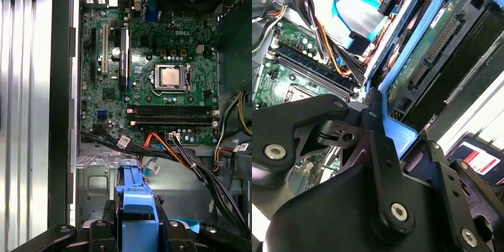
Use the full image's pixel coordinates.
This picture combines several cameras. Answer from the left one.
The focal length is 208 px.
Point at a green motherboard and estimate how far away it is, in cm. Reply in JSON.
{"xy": [158, 78], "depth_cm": 36.6}
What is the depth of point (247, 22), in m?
0.302
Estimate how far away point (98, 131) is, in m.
0.317
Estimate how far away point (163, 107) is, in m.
0.363
